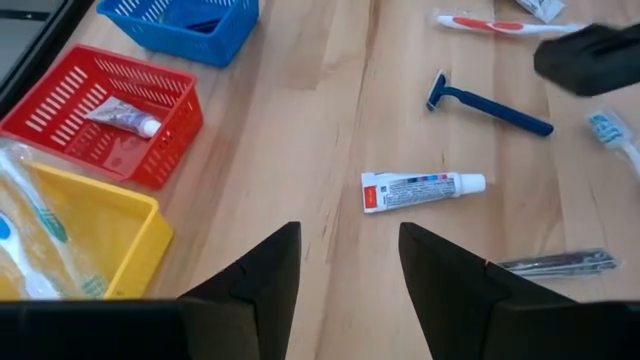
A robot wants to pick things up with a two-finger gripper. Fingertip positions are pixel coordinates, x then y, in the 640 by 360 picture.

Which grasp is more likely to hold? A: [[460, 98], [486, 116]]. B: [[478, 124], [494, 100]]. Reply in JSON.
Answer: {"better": "B", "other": "too_narrow"}

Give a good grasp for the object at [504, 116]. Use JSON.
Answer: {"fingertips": [[466, 121], [480, 94]]}

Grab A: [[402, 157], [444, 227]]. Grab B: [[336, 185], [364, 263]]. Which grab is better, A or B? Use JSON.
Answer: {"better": "A", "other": "misses"}

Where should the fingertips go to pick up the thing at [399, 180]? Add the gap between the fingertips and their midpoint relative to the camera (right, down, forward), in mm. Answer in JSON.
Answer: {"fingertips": [[418, 169], [423, 218]], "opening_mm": 46, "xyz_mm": [85, 9, 281]}

